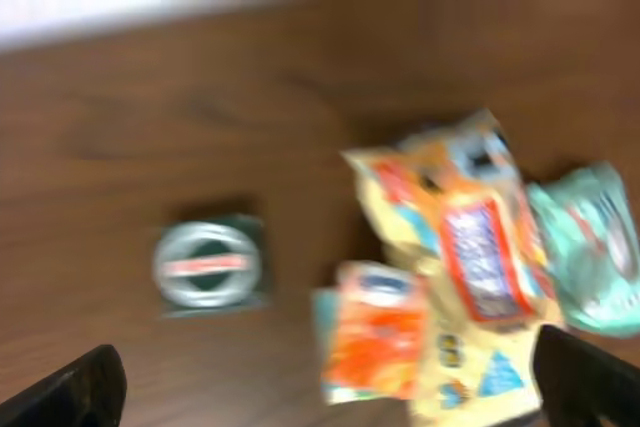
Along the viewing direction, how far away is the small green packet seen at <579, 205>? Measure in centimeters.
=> 28.6 centimeters.
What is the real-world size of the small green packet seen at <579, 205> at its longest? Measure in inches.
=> 4.7 inches.
